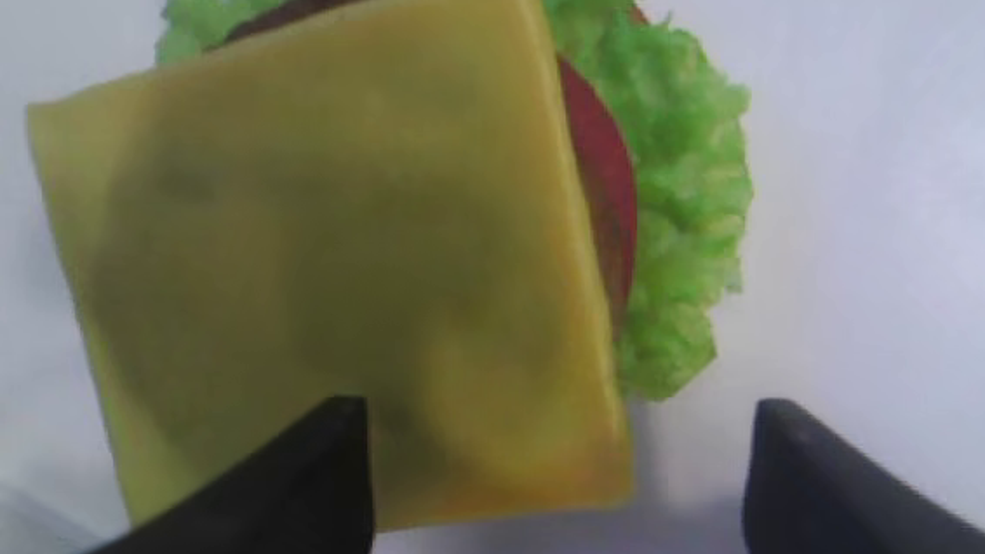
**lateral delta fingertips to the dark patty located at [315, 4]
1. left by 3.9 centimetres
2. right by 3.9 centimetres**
1. left by 3.9 centimetres

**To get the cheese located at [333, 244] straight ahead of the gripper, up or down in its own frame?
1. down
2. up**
2. up

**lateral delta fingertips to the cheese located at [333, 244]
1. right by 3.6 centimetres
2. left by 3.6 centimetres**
2. left by 3.6 centimetres

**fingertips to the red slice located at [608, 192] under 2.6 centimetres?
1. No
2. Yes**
1. No

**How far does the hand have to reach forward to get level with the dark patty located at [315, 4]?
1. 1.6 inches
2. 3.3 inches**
1. 1.6 inches

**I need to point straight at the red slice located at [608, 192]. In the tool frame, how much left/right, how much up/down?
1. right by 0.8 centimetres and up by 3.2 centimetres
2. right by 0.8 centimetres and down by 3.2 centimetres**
1. right by 0.8 centimetres and up by 3.2 centimetres

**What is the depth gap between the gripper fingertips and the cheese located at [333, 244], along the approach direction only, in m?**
0.024 metres

